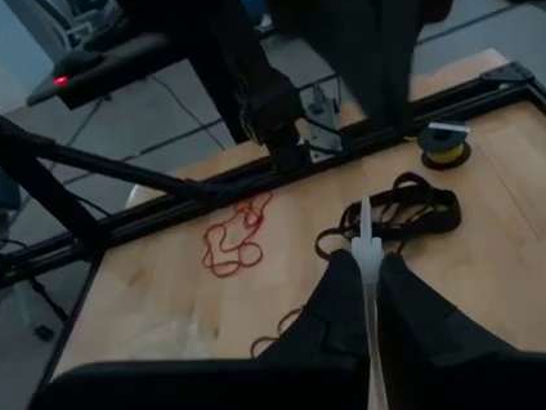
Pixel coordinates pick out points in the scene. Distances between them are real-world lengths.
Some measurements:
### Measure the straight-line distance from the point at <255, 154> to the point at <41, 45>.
My estimate is 466.6 cm.

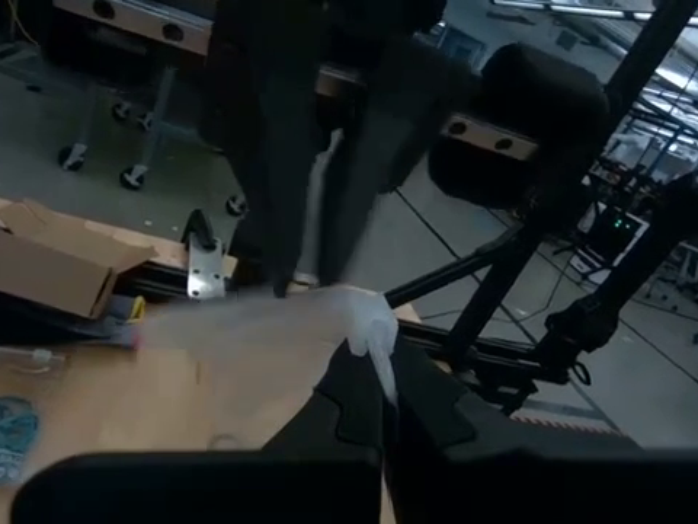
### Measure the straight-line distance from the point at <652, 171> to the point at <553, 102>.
My estimate is 552.4 cm.

